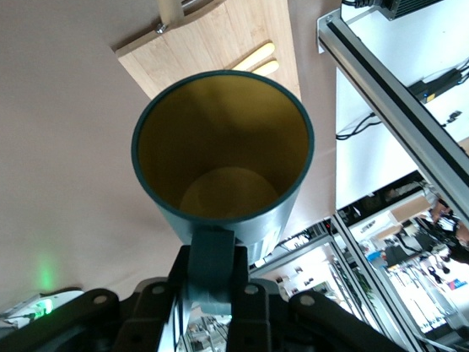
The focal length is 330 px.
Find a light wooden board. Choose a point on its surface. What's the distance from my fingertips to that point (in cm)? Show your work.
Where the fingertips would meet: pixel (212, 276), depth ≈ 16.4 cm
Light wooden board: pixel (214, 37), depth ≈ 45.3 cm
Ahead = object depth - fingertip depth = 45.3 - 16.4 = 28.9 cm
Right of the fingertips ≈ -1.5 cm
Down from the fingertips ≈ -22.2 cm
Straight-line distance = √(ahead² + right² + down²) = √(28.9² + (-1.5)² + (-22.2)²) = 36.5 cm
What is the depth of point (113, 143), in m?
0.567
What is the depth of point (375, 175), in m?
1.349
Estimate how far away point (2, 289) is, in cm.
84.4
